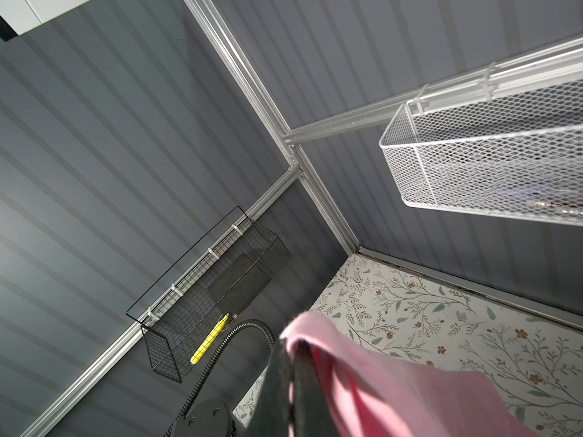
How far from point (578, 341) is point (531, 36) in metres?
0.482

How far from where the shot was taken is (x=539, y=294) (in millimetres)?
505

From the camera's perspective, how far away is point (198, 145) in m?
0.638

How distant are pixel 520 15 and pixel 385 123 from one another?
23.0 cm

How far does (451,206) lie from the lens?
1.082ft

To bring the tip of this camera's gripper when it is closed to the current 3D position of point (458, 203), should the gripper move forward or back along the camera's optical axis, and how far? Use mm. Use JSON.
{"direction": "forward", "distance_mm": 227}

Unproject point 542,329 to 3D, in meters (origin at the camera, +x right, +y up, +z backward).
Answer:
(0.473, -0.195, -0.468)

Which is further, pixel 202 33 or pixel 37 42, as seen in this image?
pixel 202 33

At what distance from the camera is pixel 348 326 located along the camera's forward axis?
0.714 m

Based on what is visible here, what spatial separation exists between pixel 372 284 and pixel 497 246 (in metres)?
0.345

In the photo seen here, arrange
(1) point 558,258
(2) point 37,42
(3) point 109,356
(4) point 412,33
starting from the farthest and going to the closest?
(3) point 109,356 → (2) point 37,42 → (1) point 558,258 → (4) point 412,33

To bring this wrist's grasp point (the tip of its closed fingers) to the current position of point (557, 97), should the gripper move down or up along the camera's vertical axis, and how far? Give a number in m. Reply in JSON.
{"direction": "up", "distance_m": 0.172}

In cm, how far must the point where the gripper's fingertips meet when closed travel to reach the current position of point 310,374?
2.2

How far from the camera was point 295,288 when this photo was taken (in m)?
0.855

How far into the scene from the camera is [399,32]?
34.5cm

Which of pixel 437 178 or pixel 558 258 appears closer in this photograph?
pixel 437 178

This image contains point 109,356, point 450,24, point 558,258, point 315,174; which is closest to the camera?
point 450,24

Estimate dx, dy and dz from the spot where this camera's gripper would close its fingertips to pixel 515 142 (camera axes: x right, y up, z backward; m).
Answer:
(0.213, 0.116, -0.135)

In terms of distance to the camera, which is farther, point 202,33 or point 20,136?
point 202,33

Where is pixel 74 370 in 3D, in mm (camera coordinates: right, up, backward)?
(-497, -327, -570)

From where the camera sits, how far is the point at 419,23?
322mm

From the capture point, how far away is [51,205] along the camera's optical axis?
51.3 cm

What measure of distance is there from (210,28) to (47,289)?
0.670m

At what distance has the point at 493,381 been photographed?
1.501ft

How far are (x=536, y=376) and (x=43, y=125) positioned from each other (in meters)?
1.026

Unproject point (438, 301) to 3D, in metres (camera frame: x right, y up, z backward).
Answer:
(0.364, -0.192, -0.613)

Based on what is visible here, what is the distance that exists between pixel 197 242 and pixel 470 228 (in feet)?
2.127
